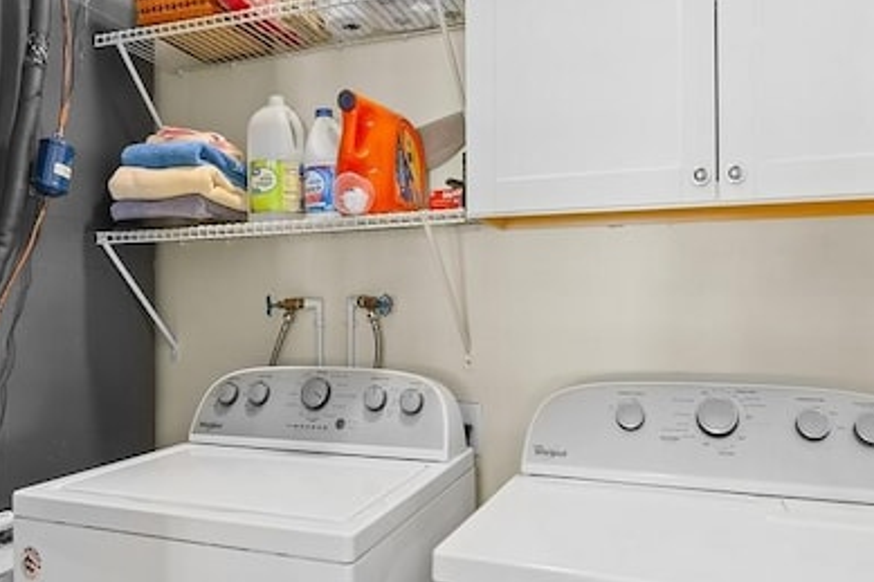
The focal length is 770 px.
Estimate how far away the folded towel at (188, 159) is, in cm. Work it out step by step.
Endpoints: (123, 149), (245, 171)
True size: about 29.3 cm
Size in the image = sqrt((245 - 123)^2 + (171 - 149)^2) = 124 px
Depth = focal length * true size / size in the image = 770 * 29.3 / 124 = 181.9 cm
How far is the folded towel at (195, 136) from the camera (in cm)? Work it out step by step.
Endpoints: (148, 136), (242, 156)
True size: about 23.2 cm
Size in the image = sqrt((242 - 148)^2 + (156 - 136)^2) = 96 px
Depth = focal length * true size / size in the image = 770 * 23.2 / 96 = 186.1 cm
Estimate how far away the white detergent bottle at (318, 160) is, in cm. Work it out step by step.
Endpoints: (323, 106), (317, 215)
True size: about 25.8 cm
Size in the image = sqrt((323 - 317)^2 + (215 - 106)^2) = 109 px
Depth = focal length * true size / size in the image = 770 * 25.8 / 109 = 182.3 cm
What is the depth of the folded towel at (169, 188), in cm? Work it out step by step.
Endpoints: (108, 180), (245, 192)
True size: about 32.1 cm
Size in the image = sqrt((245 - 108)^2 + (192 - 180)^2) = 138 px
Depth = focal length * true size / size in the image = 770 * 32.1 / 138 = 179.1 cm
